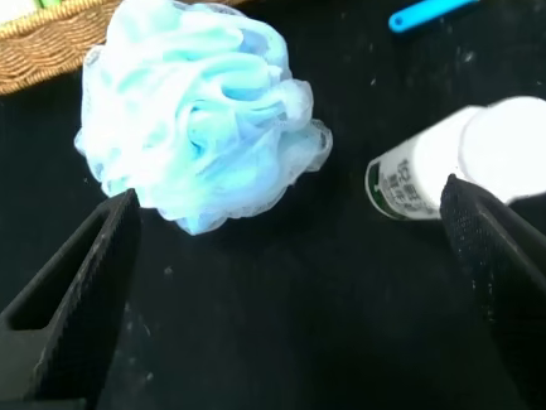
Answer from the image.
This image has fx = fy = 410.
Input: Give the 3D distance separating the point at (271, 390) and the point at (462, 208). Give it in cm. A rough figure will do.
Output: 24
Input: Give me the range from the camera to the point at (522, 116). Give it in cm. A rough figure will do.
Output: 17
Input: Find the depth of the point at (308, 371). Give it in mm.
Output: 302
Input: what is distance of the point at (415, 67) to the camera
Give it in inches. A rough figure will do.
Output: 13
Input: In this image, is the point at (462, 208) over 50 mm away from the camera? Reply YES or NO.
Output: YES
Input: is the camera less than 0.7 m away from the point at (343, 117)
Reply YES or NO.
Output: YES
